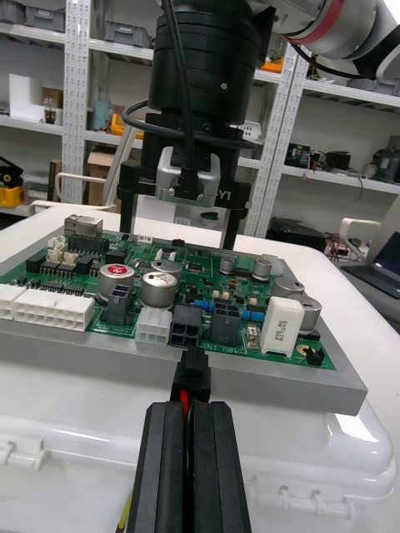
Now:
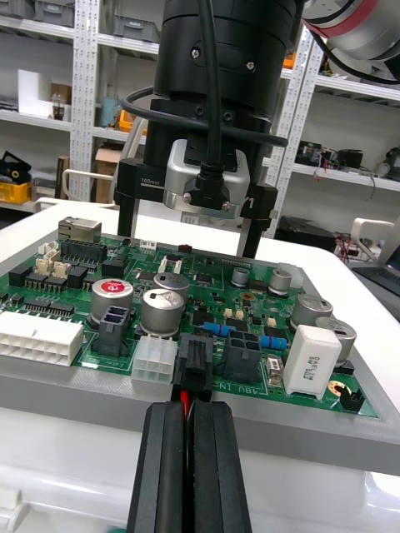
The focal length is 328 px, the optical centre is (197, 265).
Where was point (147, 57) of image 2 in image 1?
[138, 61]
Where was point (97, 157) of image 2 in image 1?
[90, 161]
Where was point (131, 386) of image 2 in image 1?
[135, 346]
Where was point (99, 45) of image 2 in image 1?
[90, 50]
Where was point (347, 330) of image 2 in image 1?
[314, 303]
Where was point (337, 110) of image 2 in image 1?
[324, 113]
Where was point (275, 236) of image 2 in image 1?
[266, 237]
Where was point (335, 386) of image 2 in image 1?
[303, 349]
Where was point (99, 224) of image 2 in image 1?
[101, 221]
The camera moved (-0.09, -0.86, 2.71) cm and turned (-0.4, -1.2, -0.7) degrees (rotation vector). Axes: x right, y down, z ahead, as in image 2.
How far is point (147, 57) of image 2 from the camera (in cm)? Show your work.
Same point in image 1: (138, 61)
Lens distortion: small
Without the rotation = (138, 61) rotated by (0.4, 1.2, 0.7) degrees = (147, 58)
Shift in y = 58 - 57 = 1 px, too small to triangulate
Depth: about 236.1 cm
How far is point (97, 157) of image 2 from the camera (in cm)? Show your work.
Same point in image 1: (90, 161)
Lens distortion: small
Without the rotation = (90, 161) rotated by (0.4, 1.2, 0.7) degrees = (99, 158)
Shift in x = 99 - 97 = 2 px, too small to triangulate
Depth: about 234.8 cm
